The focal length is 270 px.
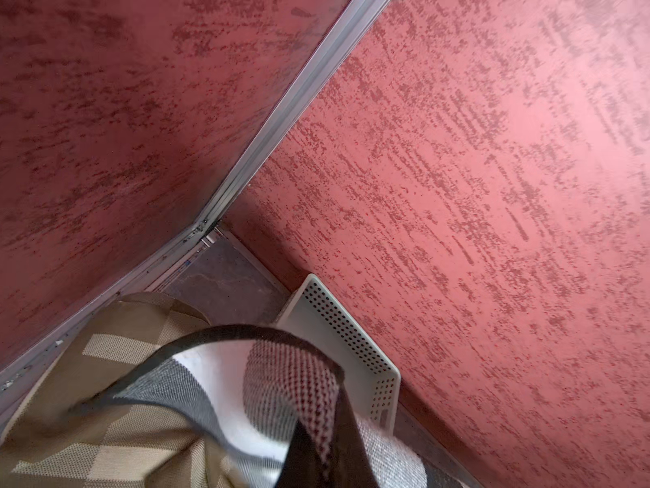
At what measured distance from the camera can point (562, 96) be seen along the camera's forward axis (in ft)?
1.087

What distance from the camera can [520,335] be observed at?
0.530 metres

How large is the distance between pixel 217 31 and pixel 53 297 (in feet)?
1.041

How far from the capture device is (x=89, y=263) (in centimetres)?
30.3

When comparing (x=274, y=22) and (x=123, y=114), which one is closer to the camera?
(x=123, y=114)

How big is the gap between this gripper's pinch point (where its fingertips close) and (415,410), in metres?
0.833

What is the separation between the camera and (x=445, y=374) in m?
0.662

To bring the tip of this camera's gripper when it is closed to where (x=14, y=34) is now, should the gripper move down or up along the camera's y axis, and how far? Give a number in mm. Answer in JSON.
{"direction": "up", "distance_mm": 115}

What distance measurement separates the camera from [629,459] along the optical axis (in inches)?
23.94

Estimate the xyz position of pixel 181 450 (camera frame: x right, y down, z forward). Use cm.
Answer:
(-21.1, 28.5, 40.5)

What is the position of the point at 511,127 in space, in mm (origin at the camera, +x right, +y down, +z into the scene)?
(251, -146, 366)

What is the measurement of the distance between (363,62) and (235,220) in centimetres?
41.0

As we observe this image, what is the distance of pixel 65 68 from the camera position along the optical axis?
113 millimetres

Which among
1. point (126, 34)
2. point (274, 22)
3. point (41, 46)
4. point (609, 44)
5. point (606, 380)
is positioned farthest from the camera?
point (606, 380)

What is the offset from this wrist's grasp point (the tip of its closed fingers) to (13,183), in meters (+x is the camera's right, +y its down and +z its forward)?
(-0.157, -0.078, 0.042)

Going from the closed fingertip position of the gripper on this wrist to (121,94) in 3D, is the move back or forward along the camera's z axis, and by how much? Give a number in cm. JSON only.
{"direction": "forward", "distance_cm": 5.4}

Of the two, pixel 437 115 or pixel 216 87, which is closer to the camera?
pixel 216 87

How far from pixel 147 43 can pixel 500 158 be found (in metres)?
0.424

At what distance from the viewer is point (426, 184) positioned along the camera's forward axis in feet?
1.453

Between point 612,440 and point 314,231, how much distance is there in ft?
2.545

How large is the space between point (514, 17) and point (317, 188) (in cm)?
34.3

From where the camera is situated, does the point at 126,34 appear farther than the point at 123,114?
No

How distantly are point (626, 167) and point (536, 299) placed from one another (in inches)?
8.92

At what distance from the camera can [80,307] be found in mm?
412

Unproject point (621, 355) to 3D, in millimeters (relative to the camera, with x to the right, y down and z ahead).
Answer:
(524, 184, 481)

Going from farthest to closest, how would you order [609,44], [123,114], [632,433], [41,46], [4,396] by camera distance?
[632,433] → [4,396] → [609,44] → [123,114] → [41,46]

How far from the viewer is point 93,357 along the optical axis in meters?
0.383
